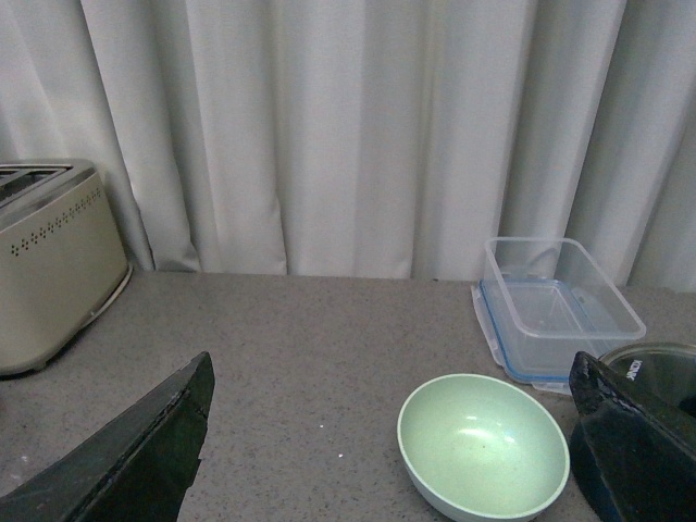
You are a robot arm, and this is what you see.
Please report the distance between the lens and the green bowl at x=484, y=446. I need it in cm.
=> Around 40.3cm.
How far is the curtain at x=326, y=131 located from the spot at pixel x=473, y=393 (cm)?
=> Around 36.0cm.
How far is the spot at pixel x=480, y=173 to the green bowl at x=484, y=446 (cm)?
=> Around 34.4cm.
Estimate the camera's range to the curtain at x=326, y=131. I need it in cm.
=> Around 55.6cm.
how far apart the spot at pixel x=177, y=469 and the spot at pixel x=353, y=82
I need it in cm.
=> Around 51.6cm.
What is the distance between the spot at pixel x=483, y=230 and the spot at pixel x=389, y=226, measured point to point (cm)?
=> Around 13.3cm.
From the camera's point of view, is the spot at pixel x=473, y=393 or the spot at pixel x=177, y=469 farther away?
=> The spot at pixel x=473, y=393.
